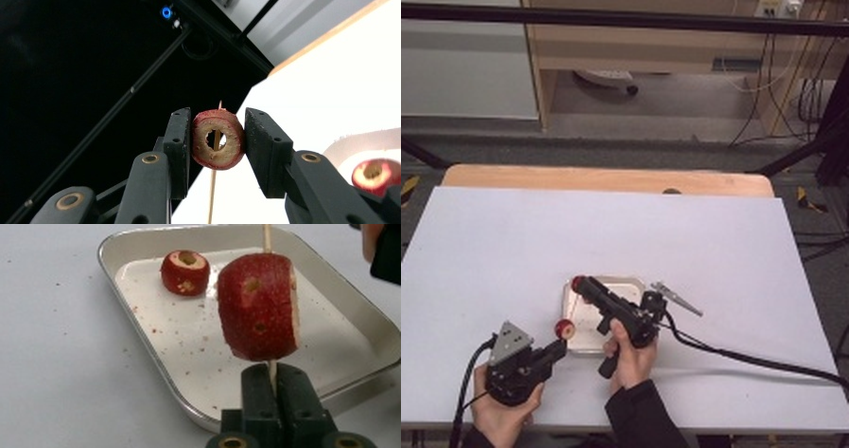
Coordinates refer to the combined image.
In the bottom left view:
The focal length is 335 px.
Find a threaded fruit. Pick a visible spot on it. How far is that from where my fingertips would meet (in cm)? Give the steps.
Where the fingertips would meet: pixel (265, 394), depth ≈ 11.4 cm
Threaded fruit: pixel (260, 306), depth ≈ 8.1 cm
Ahead = object depth − fingertip depth = 8.1 − 11.4 = -3.3 cm
Right of the fingertips ≈ -0.4 cm
Down from the fingertips ≈ -2.4 cm
Total distance = √(ahead² + right² + down²) = √((-3.3)² + (-0.4)² + (-2.4)²) = 4.1 cm
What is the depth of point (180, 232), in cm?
22.2
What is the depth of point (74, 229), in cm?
22.4
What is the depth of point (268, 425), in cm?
7.5
